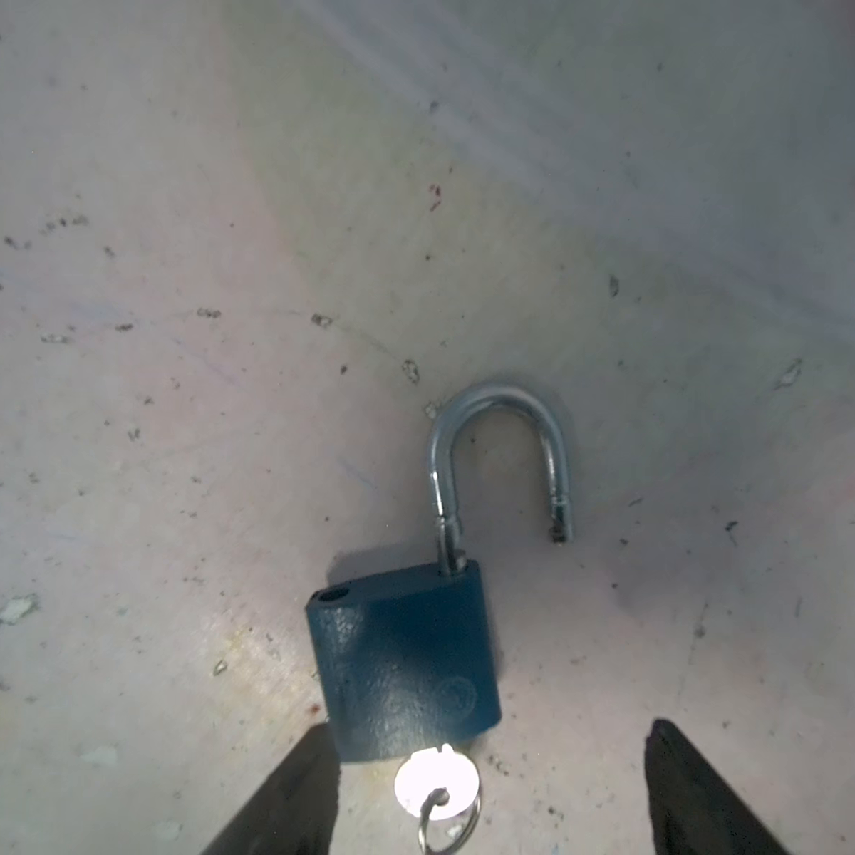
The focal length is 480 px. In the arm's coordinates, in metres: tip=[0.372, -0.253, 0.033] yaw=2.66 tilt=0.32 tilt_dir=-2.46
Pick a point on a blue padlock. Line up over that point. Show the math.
Blue padlock: at (398, 628)
Going straight down, the gripper lands at: (475, 706)
Gap right in the image ≈ -0.016 m
Gap up in the image ≈ 0.018 m
Image right, in the arm's axes = (cos(yaw), sin(yaw)) = (cos(2.66), sin(2.66)) = (-0.886, 0.463)
Image up, in the arm's axes = (-sin(yaw), cos(yaw)) = (-0.463, -0.886)
Move = gap right * image right + gap up * image up = -0.016 * (-0.886, 0.463) + 0.018 * (-0.463, -0.886) = (0.006, -0.023) m
New position = tip + move = (0.372, -0.253) + (0.006, -0.023) = (0.378, -0.276) m
Length of the move = sqrt(0.006^2 + (-0.023)^2) = 0.024 m
Lined up before the move (within 0.02 m)? 0.024 >= 0.02, so no
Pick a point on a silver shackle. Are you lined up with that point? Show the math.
Silver shackle: at (484, 396)
Going straight down, the gripper lands at: (475, 706)
Gap right in the image ≈ 0.004 m
Gap up in the image ≈ 0.062 m
Image right, in the arm's axes = (cos(yaw), sin(yaw)) = (cos(2.66), sin(2.66)) = (-0.886, 0.463)
Image up, in the arm's axes = (-sin(yaw), cos(yaw)) = (-0.463, -0.886)
Move = gap right * image right + gap up * image up = 0.004 * (-0.886, 0.463) + 0.062 * (-0.463, -0.886) = (-0.032, -0.053) m
New position = tip + move = (0.372, -0.253) + (-0.032, -0.053) = (0.340, -0.306) m
Length of the move = sqrt((-0.032)^2 + (-0.053)^2) = 0.062 m
Lined up (within 0.02 m)? 0.062 >= 0.02, so no
